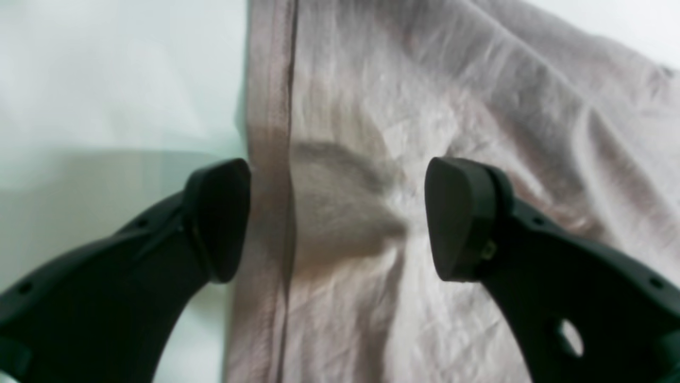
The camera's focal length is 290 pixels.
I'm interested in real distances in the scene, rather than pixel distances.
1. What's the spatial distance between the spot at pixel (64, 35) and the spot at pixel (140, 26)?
~2.6 centimetres
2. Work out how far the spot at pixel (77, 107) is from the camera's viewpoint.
~10.5 centimetres
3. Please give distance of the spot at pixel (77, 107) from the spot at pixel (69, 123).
~0.7 centimetres
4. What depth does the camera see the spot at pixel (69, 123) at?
~10.4 centimetres
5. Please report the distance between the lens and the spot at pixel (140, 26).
~11.2 centimetres
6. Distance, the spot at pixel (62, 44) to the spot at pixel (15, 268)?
~8.2 centimetres
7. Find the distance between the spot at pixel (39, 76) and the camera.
~10.2 centimetres
